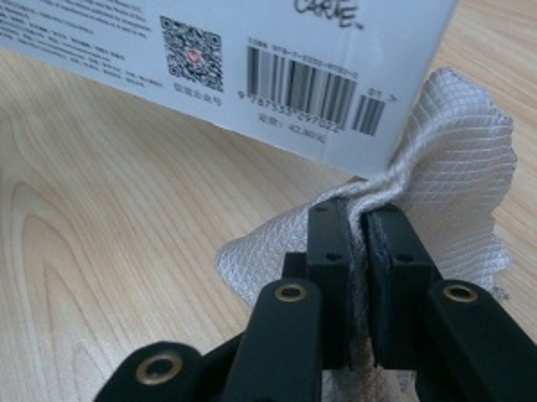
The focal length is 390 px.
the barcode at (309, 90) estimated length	0.024 metres
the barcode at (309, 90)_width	0.010 metres
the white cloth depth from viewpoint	0.117 metres
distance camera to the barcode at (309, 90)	0.087 metres
